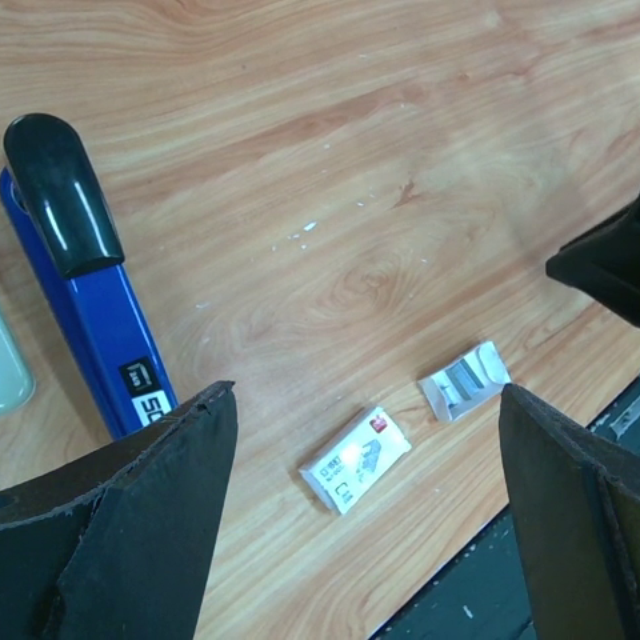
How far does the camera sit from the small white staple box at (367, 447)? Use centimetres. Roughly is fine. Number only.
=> 31
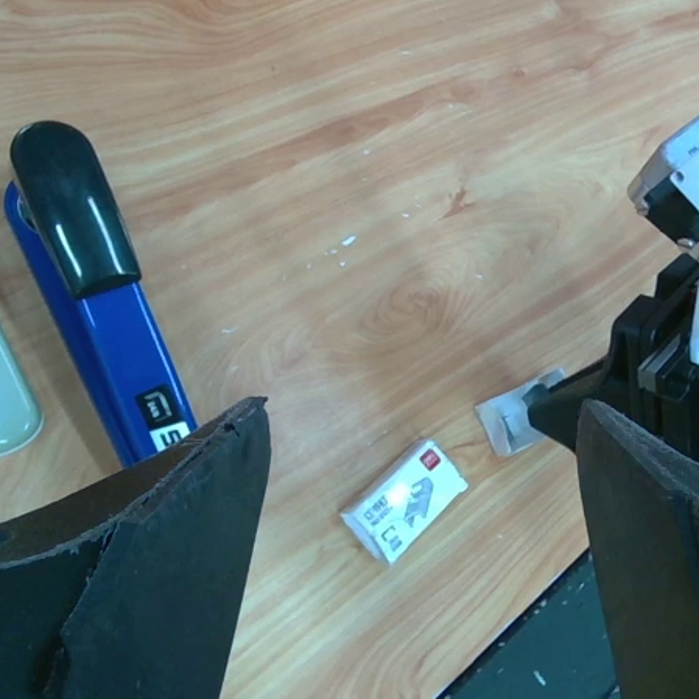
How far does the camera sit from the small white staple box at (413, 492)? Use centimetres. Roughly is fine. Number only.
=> 32
